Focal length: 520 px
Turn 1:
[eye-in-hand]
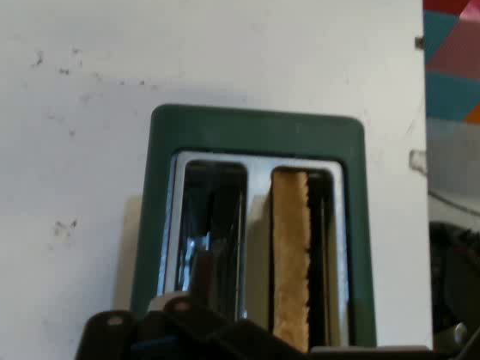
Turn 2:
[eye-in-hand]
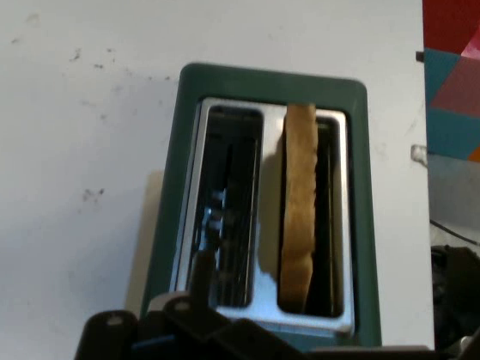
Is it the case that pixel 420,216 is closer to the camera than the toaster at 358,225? no
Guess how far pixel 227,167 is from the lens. 38.4 centimetres
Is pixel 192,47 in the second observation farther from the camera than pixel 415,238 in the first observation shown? yes
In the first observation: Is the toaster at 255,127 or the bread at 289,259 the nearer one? the bread
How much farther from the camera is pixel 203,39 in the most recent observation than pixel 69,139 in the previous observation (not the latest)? 11.4 centimetres
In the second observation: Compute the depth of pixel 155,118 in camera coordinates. 51.2 centimetres
